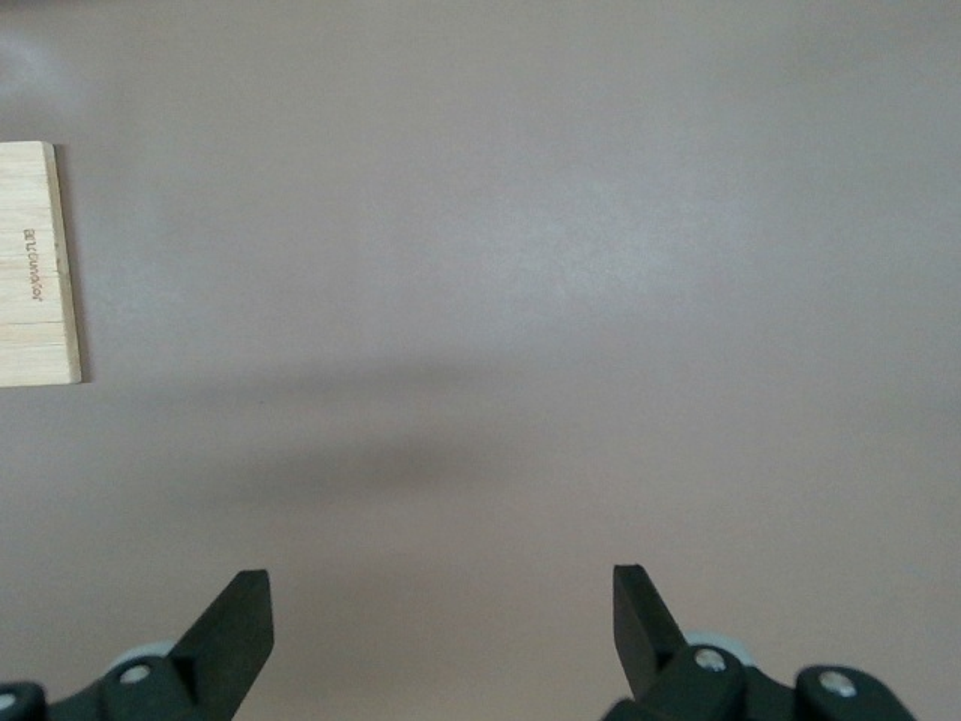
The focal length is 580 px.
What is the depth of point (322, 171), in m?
0.571
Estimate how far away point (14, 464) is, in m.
0.608
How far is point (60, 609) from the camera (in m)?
0.624
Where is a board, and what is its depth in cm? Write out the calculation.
Position in the image: (38, 326)
Endpoints: (40, 143), (40, 385)
Span in the image = 385 - 143 = 242 px
Actual span ≈ 23.7 cm
Depth = focal length * actual span / span in the image = 580 * 23.7 / 242 = 56.8 cm
